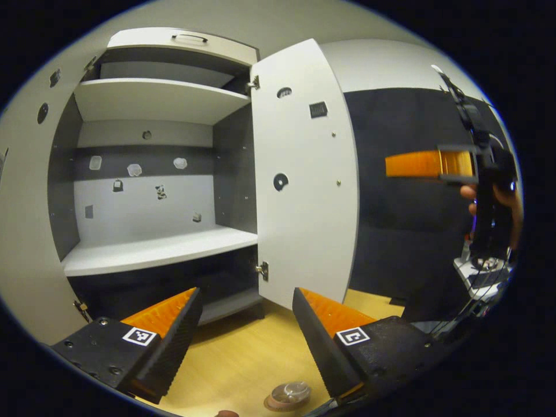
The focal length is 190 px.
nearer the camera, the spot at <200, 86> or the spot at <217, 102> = spot at <200, 86>
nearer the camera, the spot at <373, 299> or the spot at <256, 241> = spot at <256, 241>
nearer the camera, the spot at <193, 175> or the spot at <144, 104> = spot at <144, 104>
